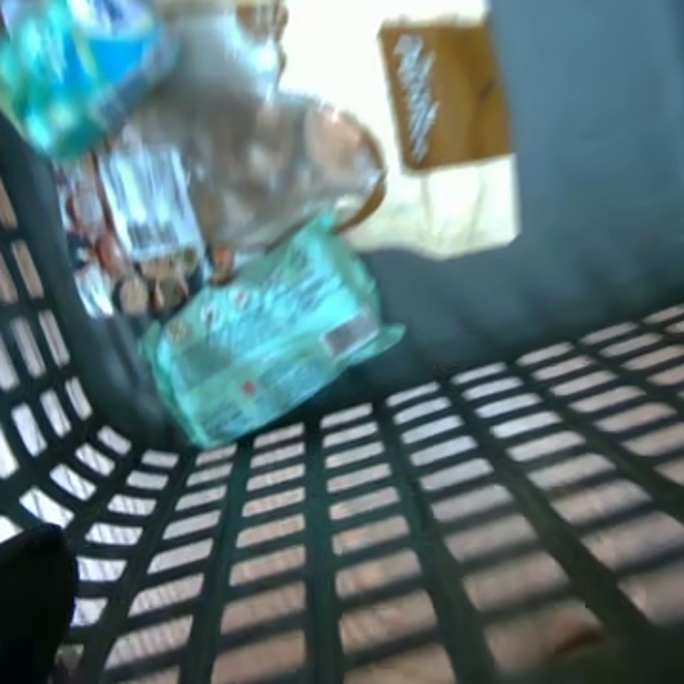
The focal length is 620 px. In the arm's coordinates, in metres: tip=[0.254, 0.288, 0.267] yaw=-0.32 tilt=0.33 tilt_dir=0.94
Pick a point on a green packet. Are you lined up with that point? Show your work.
Green packet: pixel (268, 335)
Going straight down, the gripper lands at: (325, 348)
Error right in the image ≈ -0.028 m
Error up in the image ≈ 0.008 m
Image right, in the arm's axes = (cos(yaw), sin(yaw)) = (cos(-0.32), sin(-0.32)) = (0.949, -0.315)
Image up, in the arm's axes = (-sin(yaw), cos(yaw)) = (0.315, 0.949)
Move = error right · image right + error up · image up = -0.028 · (0.949, -0.315) + 0.008 · (0.315, 0.949) = (-0.024, 0.016) m
Target = tip + move = (0.254, 0.288) + (-0.024, 0.016) = (0.230, 0.304) m
Length of the move = √((-0.024)² + 0.016²) = 0.029 m
Lined up (within 0.02 m)? 0.029 ≥ 0.02, so no
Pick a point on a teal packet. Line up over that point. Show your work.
Teal packet: pixel (88, 54)
Going straight down, the gripper lands at: (325, 348)
Error right in the image ≈ -0.101 m
Error up in the image ≈ 0.131 m
Image right, in the arm's axes = (cos(yaw), sin(yaw)) = (cos(-0.32), sin(-0.32)) = (0.949, -0.315)
Image up, in the arm's axes = (-sin(yaw), cos(yaw)) = (0.315, 0.949)
Move = error right · image right + error up · image up = -0.101 · (0.949, -0.315) + 0.131 · (0.315, 0.949) = (-0.055, 0.156) m
Target = tip + move = (0.254, 0.288) + (-0.055, 0.156) = (0.199, 0.444) m
Length of the move = √((-0.055)² + 0.156²) = 0.165 m
Lined up already (within 0.02 m)? 0.165 ≥ 0.02, so no
